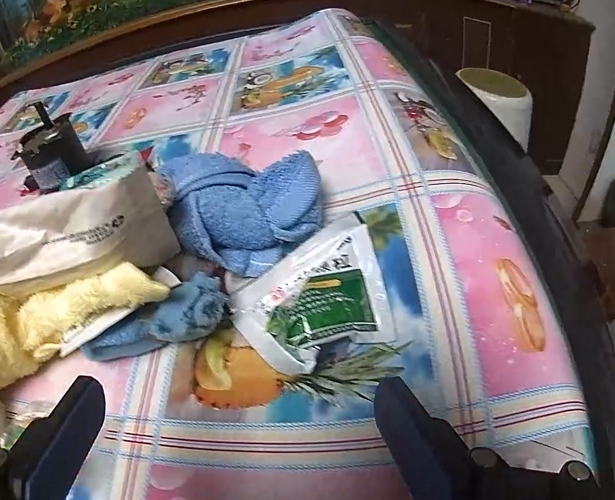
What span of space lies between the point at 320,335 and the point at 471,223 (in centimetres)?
11.0

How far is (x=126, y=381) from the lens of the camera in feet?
0.539

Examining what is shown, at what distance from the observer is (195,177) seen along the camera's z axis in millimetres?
196

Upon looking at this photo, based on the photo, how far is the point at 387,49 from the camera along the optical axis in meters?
0.393

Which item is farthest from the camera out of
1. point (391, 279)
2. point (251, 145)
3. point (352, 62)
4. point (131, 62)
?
point (131, 62)

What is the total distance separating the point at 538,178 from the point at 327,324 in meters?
0.205

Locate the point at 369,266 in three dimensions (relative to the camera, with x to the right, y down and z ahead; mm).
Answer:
(29, 7, 173)

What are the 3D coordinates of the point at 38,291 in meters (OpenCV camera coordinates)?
(-0.130, 0.018, 0.148)

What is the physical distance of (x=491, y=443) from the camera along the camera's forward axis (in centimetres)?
12.4

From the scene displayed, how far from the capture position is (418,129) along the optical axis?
26.1cm

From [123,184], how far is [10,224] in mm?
70

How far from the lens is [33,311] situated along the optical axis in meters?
0.148

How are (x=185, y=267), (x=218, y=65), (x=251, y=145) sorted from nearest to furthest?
(x=185, y=267)
(x=251, y=145)
(x=218, y=65)

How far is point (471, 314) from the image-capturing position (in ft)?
0.534

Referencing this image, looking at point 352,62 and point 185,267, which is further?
point 352,62

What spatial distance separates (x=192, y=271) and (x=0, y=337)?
4.58 inches

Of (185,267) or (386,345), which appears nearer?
(386,345)

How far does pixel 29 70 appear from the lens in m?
1.023

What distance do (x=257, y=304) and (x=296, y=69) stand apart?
0.315m

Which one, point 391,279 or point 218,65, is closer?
point 391,279

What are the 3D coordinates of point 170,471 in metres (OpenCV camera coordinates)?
(-0.056, 0.096, 0.133)

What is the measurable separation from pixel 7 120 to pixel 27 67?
3.015 feet

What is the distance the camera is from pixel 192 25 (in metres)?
1.044
